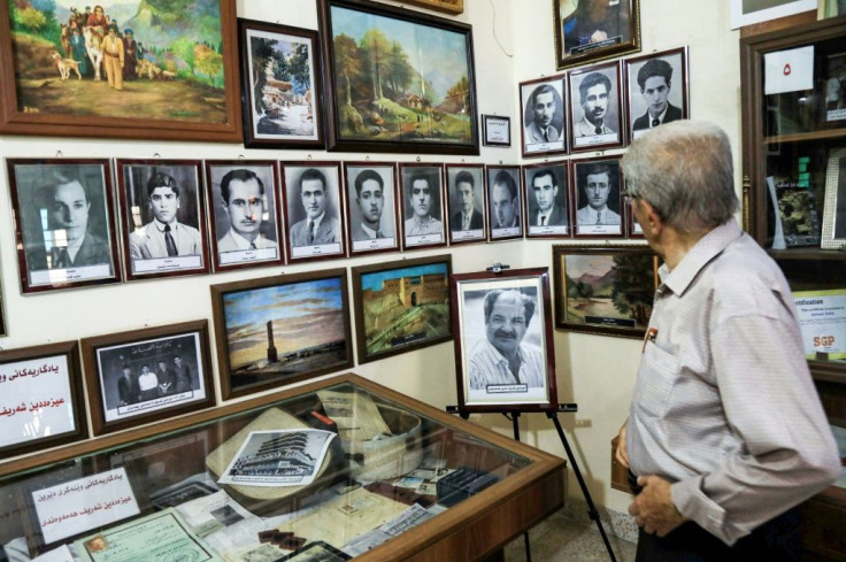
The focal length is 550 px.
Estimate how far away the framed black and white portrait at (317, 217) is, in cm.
219.1
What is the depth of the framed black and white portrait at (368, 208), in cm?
238.9
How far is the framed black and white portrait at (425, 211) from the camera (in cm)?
259.8
